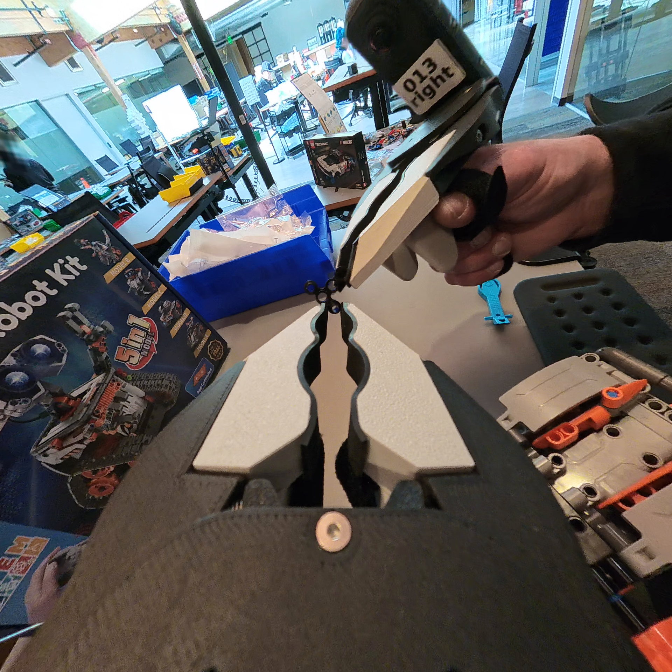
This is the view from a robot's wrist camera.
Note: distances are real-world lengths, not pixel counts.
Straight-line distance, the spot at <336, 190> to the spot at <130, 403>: 171.8 centimeters.
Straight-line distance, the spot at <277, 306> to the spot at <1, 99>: 813.0 centimeters.
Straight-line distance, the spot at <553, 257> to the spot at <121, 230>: 290.5 centimeters.
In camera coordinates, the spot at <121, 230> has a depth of 230.0 centimeters.
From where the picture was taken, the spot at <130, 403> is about 30.3 centimeters away.
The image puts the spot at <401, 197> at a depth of 14.5 centimeters.
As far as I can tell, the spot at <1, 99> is 481.2 centimeters from the camera.
